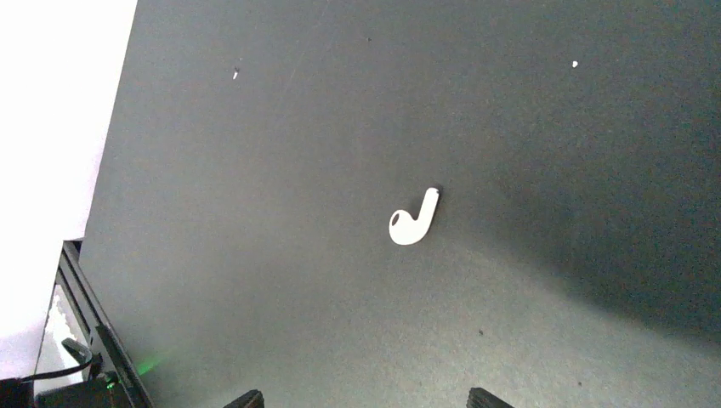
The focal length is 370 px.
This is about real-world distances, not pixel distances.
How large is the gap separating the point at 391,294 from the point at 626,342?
0.100m

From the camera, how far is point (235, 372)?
27.0 centimetres

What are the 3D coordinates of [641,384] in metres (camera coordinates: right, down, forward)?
(0.098, 0.062, 0.126)

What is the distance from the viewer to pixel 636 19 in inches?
5.33

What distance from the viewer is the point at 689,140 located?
124 mm

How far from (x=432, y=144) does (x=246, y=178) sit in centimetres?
15.6

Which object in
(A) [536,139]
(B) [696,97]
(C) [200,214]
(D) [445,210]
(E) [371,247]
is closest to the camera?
(B) [696,97]

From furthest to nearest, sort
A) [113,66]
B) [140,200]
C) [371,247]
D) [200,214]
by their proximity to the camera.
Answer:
[113,66], [140,200], [200,214], [371,247]

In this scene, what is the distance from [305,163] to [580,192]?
0.157 metres

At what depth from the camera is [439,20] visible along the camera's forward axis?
0.616 ft

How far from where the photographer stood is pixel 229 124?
304 mm

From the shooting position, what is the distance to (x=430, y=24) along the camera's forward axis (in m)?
0.191

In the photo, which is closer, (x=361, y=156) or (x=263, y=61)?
(x=361, y=156)

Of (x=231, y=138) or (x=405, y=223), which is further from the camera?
(x=231, y=138)

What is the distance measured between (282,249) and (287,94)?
10.8 centimetres

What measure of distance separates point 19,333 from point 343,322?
0.666 m

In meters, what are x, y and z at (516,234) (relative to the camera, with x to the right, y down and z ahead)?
(0.068, 0.012, 0.156)

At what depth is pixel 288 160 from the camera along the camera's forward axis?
252 mm

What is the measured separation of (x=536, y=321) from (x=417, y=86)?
0.411 feet

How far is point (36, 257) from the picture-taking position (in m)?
0.552

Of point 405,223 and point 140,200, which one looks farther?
point 140,200

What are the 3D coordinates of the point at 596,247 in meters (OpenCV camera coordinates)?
(0.090, 0.016, 0.137)

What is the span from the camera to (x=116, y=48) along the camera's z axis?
506 millimetres
